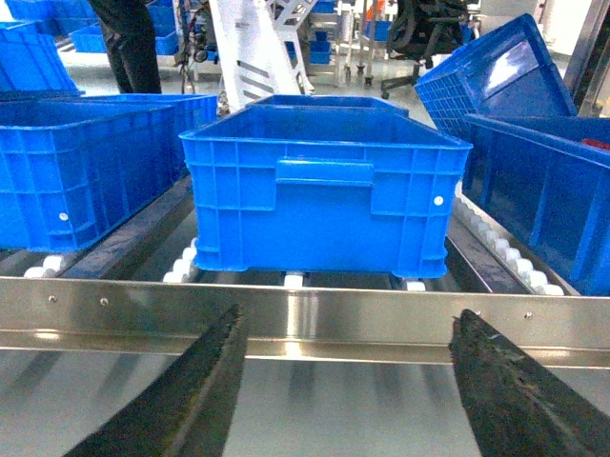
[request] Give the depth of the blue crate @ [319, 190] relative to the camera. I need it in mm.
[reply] About 421 millimetres
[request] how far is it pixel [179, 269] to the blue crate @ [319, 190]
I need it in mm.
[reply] About 199 millimetres
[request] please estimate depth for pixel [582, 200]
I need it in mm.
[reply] About 456 millimetres
